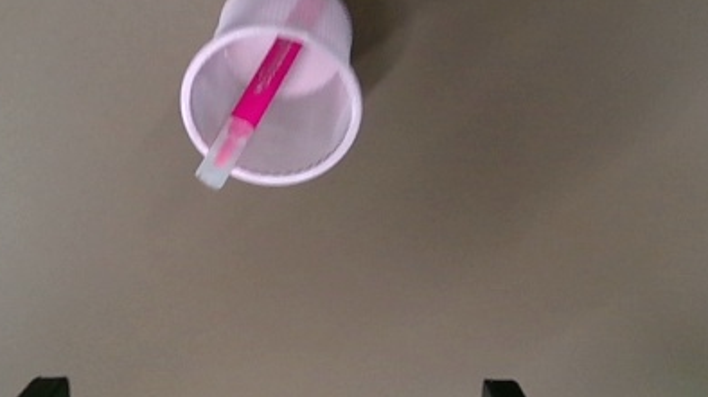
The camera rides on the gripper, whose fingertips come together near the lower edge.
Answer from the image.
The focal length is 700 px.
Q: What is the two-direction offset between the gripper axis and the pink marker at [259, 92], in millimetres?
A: Left: 23 mm / up: 65 mm.
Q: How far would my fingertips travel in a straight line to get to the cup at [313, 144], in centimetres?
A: 24.2 cm.
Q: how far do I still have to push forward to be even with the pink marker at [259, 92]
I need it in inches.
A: 8.0 in.
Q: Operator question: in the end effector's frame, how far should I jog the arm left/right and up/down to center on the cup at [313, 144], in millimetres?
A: Right: 4 mm / up: 34 mm.
